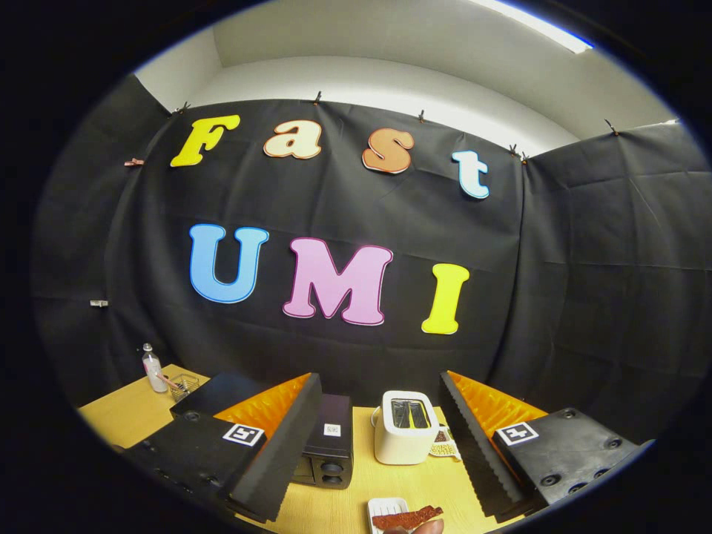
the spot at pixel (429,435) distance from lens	350 millimetres
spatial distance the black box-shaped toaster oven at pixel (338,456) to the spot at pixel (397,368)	592 millimetres
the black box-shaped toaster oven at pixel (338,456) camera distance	256 millimetres
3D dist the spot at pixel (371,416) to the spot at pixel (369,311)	404 millimetres
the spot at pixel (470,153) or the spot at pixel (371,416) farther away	the spot at pixel (470,153)
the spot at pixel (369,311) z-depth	815 millimetres
